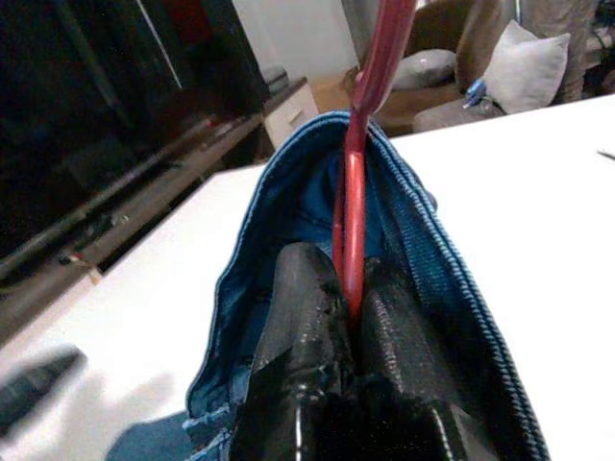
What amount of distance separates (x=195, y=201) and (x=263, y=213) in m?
0.761

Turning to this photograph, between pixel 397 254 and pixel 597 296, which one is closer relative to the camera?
pixel 397 254

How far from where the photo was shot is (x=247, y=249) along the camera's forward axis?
139 millimetres

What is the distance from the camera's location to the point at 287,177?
11.9 centimetres

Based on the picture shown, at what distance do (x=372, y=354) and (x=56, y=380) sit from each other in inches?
11.31

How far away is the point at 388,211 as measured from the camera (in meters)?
0.092

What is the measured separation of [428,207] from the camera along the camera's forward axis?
0.259ft

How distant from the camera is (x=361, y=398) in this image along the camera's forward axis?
60 millimetres

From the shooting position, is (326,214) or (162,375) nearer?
(326,214)

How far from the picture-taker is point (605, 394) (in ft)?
0.804

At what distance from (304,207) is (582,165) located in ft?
1.458

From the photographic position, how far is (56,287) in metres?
0.976

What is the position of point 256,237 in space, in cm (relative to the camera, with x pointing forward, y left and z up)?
(13.6, 1.8, -0.4)

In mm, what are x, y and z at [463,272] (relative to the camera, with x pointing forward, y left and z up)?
(74, -30, -9)

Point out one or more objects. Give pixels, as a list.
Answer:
- red hanger (357, 173)

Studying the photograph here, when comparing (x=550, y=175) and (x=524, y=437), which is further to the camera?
(x=550, y=175)

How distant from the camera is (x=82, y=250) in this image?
1102mm

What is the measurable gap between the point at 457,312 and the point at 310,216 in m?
0.068
